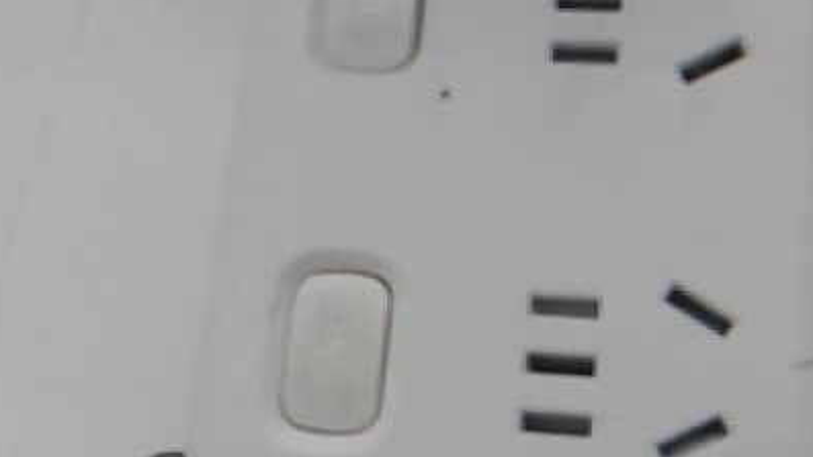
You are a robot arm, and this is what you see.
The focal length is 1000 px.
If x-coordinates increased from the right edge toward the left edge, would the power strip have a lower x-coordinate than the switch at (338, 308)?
yes

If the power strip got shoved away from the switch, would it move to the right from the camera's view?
yes

